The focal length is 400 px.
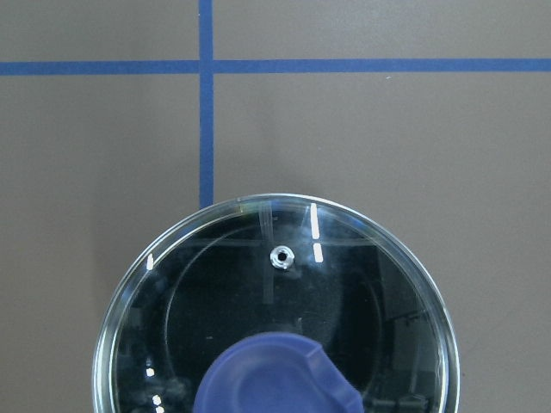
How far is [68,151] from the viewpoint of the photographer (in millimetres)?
285

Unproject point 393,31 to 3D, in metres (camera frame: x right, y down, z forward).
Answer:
(0.086, -0.130, 0.294)

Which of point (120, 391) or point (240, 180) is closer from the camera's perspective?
point (120, 391)

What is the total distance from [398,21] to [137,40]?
19.1 centimetres

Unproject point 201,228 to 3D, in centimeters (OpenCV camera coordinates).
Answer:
(-4.4, 1.2, 23.6)

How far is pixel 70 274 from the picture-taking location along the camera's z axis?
0.28m

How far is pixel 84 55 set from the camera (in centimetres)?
28.9

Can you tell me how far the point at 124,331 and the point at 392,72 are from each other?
25.0 cm

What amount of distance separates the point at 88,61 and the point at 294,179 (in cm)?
17.2

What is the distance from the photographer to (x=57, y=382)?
0.908 ft

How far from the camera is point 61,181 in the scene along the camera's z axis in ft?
0.93

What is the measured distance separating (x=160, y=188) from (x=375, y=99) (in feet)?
0.55

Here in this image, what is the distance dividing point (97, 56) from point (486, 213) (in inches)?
11.96

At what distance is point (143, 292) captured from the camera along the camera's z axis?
235mm

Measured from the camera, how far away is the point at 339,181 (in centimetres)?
28.8

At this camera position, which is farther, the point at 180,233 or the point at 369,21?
the point at 369,21

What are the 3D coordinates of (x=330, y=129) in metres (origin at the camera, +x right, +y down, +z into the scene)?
(0.040, -0.057, 0.289)

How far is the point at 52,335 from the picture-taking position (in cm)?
27.8

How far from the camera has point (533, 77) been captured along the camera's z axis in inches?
11.57

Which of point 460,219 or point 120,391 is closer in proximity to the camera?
point 120,391
